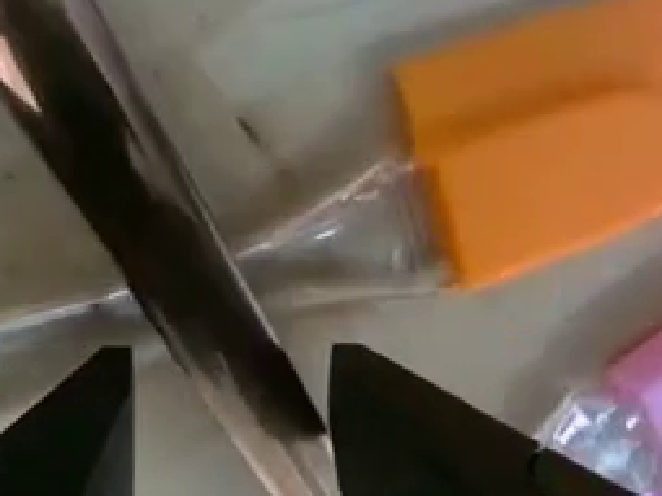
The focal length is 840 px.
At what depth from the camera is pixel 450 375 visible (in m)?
0.13

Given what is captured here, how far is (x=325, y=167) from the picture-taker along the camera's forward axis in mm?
114

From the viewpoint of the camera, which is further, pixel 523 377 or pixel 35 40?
pixel 523 377

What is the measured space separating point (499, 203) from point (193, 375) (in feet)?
0.15

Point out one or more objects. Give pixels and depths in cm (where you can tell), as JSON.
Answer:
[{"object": "brown handle", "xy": [211, 346], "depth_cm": 10.9}, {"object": "clear-handled orange spatula", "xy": [616, 112]}]

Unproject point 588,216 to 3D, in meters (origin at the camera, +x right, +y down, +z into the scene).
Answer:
(0.033, -0.004, 0.121)

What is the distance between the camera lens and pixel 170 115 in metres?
0.11

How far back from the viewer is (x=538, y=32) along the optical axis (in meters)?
0.12

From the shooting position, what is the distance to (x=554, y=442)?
134 mm

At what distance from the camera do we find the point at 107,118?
0.10 m

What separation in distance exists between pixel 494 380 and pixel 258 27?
0.06m

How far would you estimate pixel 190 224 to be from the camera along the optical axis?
0.10 meters

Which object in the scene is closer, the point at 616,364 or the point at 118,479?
the point at 118,479

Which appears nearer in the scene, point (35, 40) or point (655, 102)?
point (35, 40)

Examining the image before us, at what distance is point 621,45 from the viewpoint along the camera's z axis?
12.1 cm

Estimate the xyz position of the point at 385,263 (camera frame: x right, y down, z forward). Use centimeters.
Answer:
(0.7, 0.2, 11.9)
